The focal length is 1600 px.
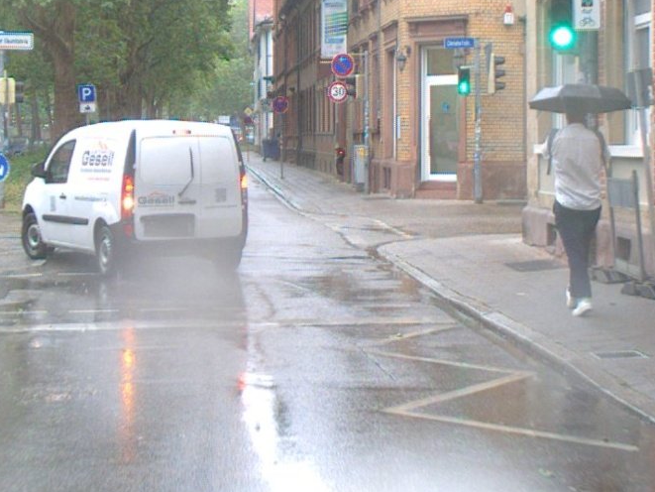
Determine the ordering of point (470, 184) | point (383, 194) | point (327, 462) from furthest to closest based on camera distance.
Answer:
point (383, 194), point (470, 184), point (327, 462)

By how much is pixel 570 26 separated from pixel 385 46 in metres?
22.7

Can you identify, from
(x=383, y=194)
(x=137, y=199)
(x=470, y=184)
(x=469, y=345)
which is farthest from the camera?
(x=383, y=194)

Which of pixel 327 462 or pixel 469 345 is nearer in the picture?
pixel 327 462

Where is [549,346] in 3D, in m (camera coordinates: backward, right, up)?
(-12.11, 1.66, -0.71)

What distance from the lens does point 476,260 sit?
788 inches

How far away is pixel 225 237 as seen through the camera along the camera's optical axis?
62.4ft

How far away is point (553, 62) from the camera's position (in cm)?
2122

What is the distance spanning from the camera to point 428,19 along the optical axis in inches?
1438

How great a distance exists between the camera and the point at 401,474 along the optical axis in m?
7.67

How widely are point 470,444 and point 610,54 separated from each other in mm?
10489

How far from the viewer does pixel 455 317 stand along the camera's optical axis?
14.6 m

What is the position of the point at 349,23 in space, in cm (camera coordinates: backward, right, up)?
(-4999, 67, 666)

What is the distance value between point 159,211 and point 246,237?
114cm

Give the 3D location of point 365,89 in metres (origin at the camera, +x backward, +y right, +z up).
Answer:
(-46.53, 1.09, 4.34)

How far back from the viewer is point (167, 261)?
18.8m

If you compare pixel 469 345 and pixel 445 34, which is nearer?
pixel 469 345

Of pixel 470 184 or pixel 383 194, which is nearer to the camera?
pixel 470 184

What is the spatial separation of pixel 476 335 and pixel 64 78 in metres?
35.4

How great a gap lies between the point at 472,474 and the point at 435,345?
499 cm

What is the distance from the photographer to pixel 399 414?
925 centimetres

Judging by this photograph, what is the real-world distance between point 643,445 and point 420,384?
2.17 m

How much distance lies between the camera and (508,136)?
3603cm
